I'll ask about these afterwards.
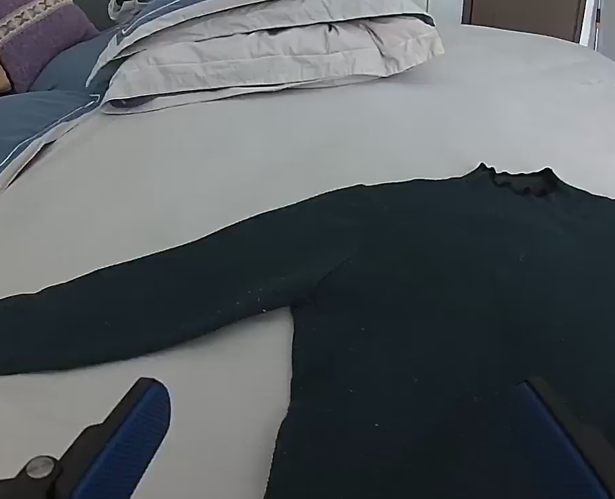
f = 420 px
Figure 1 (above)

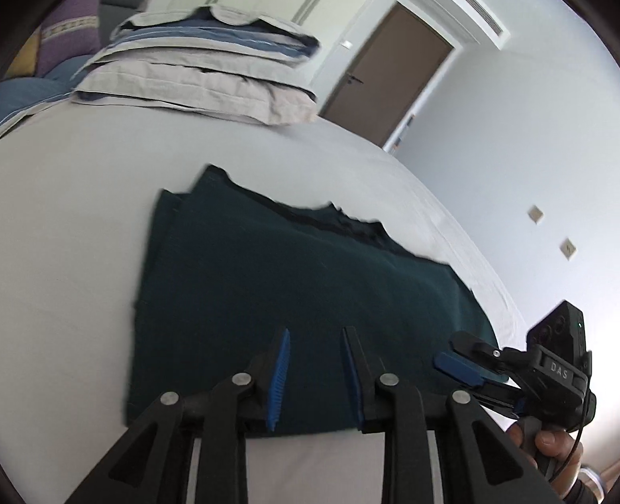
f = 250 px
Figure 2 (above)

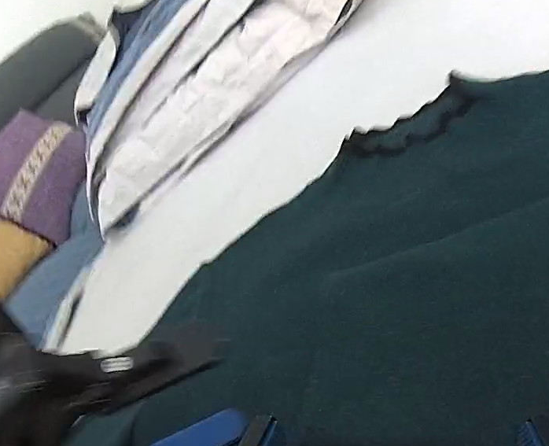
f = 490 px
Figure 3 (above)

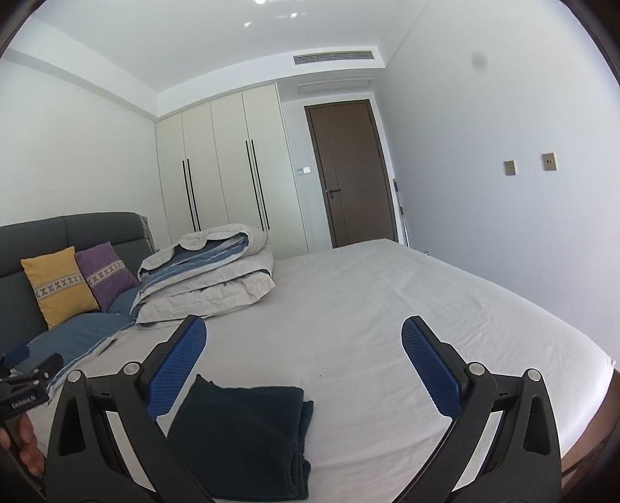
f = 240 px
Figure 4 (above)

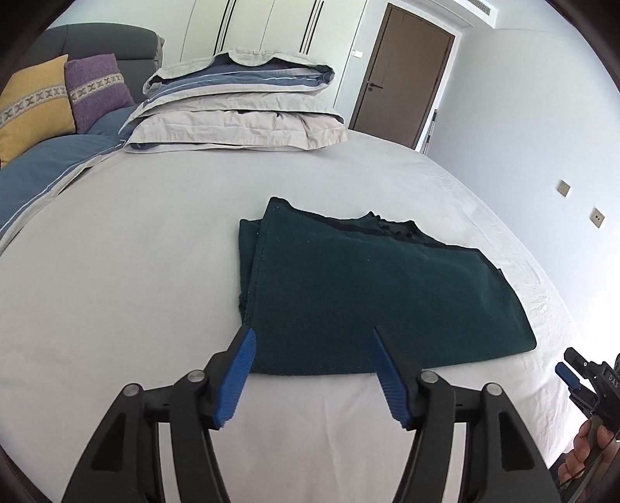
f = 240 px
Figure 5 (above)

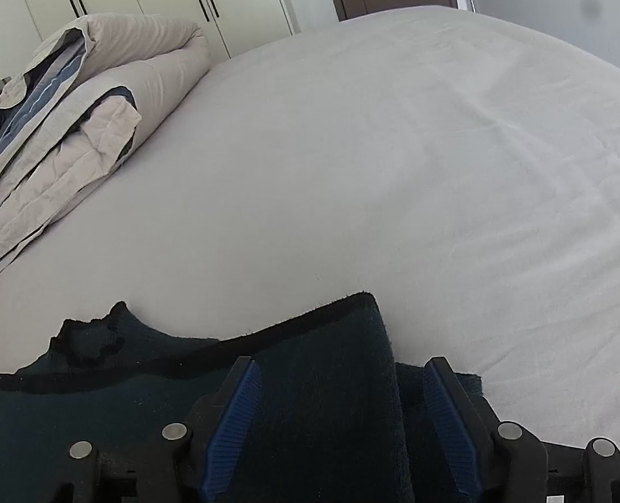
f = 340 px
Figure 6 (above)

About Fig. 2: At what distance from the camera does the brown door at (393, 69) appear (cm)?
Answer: Maybe 200.4 cm.
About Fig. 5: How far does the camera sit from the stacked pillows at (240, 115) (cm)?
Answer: That's 56.9 cm.
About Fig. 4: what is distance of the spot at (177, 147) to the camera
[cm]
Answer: About 294.3 cm.
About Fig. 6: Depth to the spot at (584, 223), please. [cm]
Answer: Approximately 18.5 cm.
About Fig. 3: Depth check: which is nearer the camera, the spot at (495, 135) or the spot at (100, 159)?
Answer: Closer: the spot at (495, 135)
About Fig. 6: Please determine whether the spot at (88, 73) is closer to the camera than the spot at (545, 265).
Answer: nope
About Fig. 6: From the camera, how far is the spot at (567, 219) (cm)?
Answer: 19.5 cm.
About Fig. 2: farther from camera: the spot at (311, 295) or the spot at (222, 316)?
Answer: The spot at (311, 295) is more distant.
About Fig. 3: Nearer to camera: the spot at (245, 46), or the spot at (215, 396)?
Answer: The spot at (215, 396) sits closer.
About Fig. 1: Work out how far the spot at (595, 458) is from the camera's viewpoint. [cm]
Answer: 6.9 cm from the camera.
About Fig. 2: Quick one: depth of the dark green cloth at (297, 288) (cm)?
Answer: 20.7 cm from the camera.
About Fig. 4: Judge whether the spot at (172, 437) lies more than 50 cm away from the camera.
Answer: nope
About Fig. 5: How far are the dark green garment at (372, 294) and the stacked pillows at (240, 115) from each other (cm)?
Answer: It comes to 62.0 cm.
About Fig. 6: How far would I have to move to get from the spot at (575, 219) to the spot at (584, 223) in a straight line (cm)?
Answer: My estimate is 0.8 cm.
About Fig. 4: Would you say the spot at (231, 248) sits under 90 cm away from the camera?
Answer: nope
